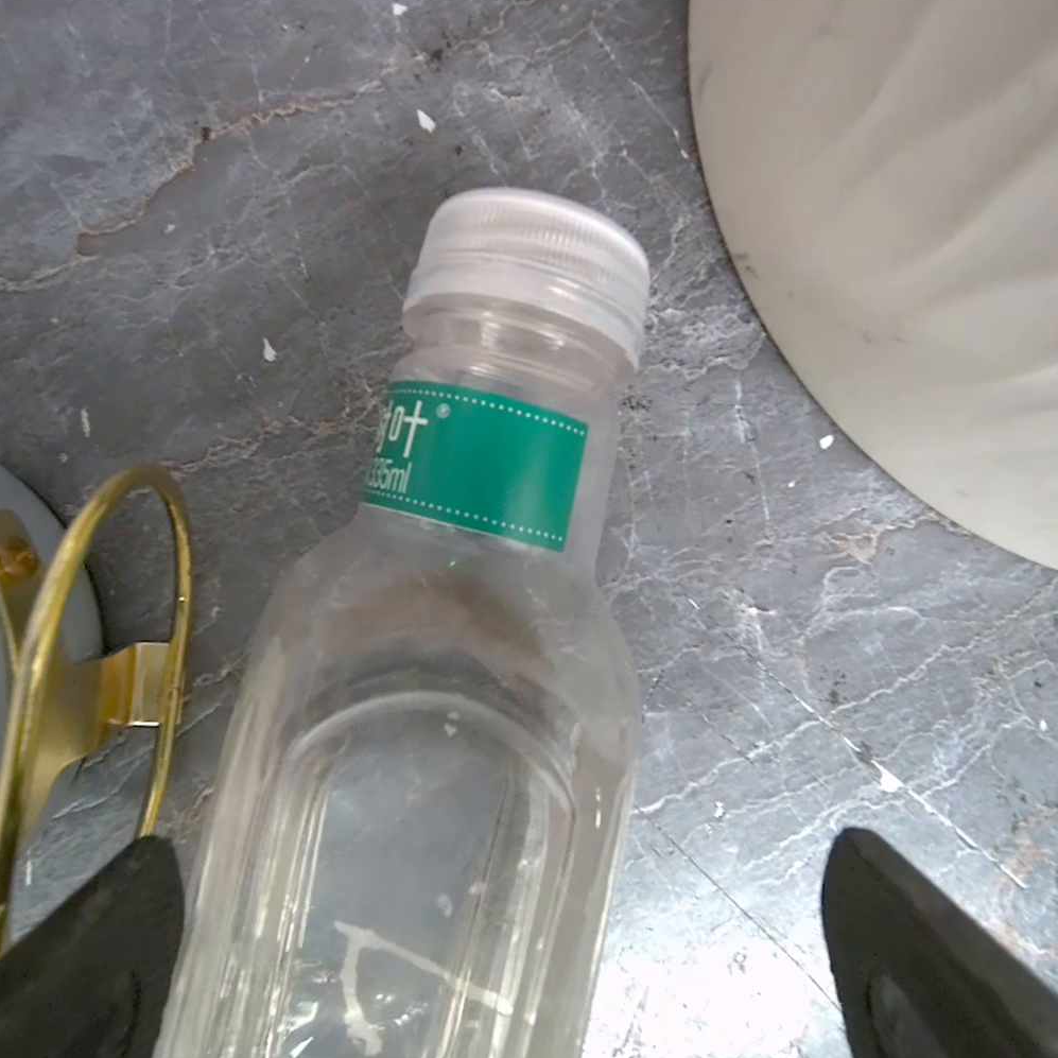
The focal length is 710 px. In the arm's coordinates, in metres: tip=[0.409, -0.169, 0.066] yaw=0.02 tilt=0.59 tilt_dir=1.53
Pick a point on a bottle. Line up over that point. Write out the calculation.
Bottle: pixel (425, 756)
Going straight down, the gripper lands at: (488, 775)
Error right in the image ≈ -0.010 m
Error up in the image ≈ 0.017 m
Image right, in the arm's axes = (cos(yaw), sin(yaw)) = (cos(0.02), sin(0.02)) = (1.000, 0.020)
Image up, in the arm's axes = (-sin(yaw), cos(yaw)) = (-0.020, 1.000)
Move = error right × image right + error up × image up = -0.010 × (1.000, 0.020) + 0.017 × (-0.020, 1.000) = (-0.010, 0.017) m
New position = tip + move = (0.409, -0.169) + (-0.010, 0.017) = (0.399, -0.152) m
Length of the move = √((-0.010)² + 0.017²) = 0.01972 m
Lined up before moving (within 0.02 m)? 0.01972 < 0.02, so yes
